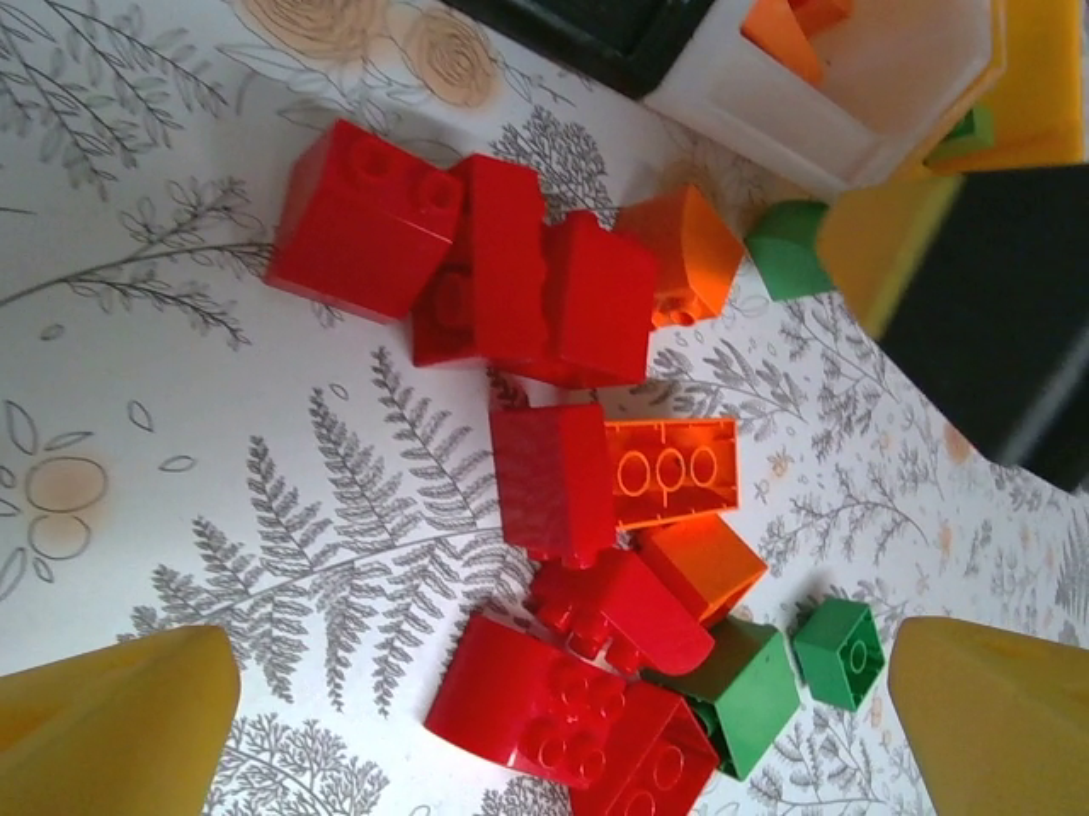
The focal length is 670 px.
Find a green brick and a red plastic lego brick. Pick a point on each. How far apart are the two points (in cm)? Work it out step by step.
Green brick: pixel (838, 646), depth ≈ 26.2 cm
Red plastic lego brick: pixel (368, 221), depth ≈ 14.2 cm
Difference in the image plane ≈ 20.4 cm
Depth difference = 26.2 - 14.2 = 12.0 cm
Total distance = sqrt(difference in the image plane^2 + depth difference^2) = sqrt(20.4^2 + 12.0^2) = 23.7 cm
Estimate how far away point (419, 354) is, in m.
0.173
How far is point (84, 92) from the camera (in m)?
0.133
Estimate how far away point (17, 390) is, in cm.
12.4
